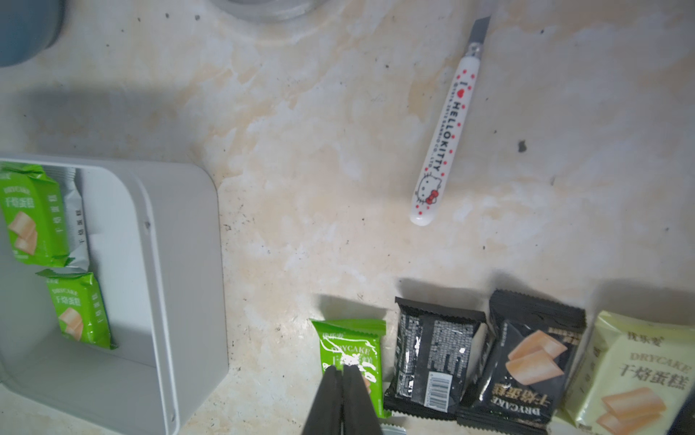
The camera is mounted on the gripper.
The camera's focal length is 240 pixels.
Measured from the camera, the farther of the spot at pixel [352, 371] and the spot at pixel [177, 25] is the spot at pixel [177, 25].
Measured from the camera, the farther of the spot at pixel [595, 104] and the spot at pixel [272, 364] is the spot at pixel [272, 364].
In this image, the depth of the spot at pixel [630, 324] is roughly 13 centimetres.
The depth at the spot at pixel [347, 200] is 16 centimetres.
The camera's distance to the spot at pixel [319, 292] comes out to 18 centimetres.
The actual distance between the spot at pixel [319, 292] and the spot at pixel [272, 364] is close to 8 centimetres.
